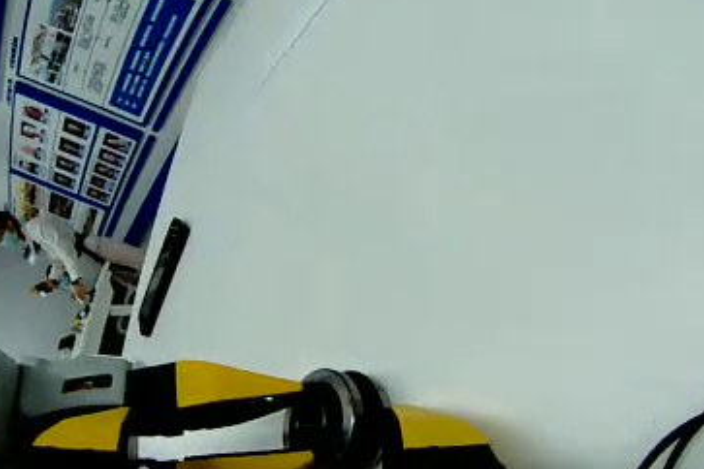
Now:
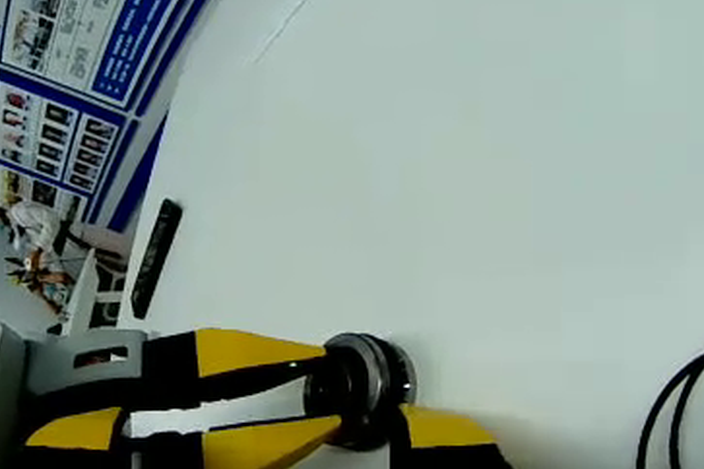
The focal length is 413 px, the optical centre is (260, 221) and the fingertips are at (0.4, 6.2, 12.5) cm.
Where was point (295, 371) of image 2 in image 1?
[273, 404]
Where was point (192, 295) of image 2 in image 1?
[195, 317]
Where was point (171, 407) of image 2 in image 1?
[156, 434]
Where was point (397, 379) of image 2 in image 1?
[372, 413]
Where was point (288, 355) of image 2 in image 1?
[264, 389]
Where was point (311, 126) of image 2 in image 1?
[308, 154]
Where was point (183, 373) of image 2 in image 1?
[162, 402]
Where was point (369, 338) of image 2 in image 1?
[347, 374]
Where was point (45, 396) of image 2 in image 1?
[35, 417]
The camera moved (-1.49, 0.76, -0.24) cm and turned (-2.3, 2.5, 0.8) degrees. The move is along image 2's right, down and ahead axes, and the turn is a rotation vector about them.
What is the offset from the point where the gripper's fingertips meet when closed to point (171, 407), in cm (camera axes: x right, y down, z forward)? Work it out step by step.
In image 1: (156, 434)
Lens distortion: too large to triangulate
Depth ≈ 14.7 cm
Right of the camera ≈ -3.5 cm
Down from the camera ≈ 7.3 cm
Offset = (right, down, depth) − fingertips = (-3.5, 7.3, 14.7) − (0.4, 6.2, 12.5) = (-3.9, 1.1, 2.2) cm
Between the fingers? no
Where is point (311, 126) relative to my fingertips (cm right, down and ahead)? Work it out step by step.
In image 1: (308, 154)
Lens distortion: small
With the camera's turn undone = (308, 154) rotated by (2.3, -2.5, -0.8) degrees = (289, 137)
Parallax in x = 289 − 311 = -22 px
Pixels from centre = 289 − 260 = 29 px
Depth = (focal length × move right − pixels from centre × move ahead) ÷ parallax = (413 × (-1.49) − 29 × (-0.24)) ÷ (-22) = (-615.37 − (-6.96)) ÷ (-22) = -608.41 ÷ (-22) = 27.7 cm
Right of the camera ≈ 3.5 cm
Down from the camera ≈ -6.5 cm
Offset = (right, down, depth) − fingertips = (3.5, -6.5, 27.7) − (0.4, 6.2, 12.5) = (3.1, -12.7, 15.2) cm
Between the fingers? no
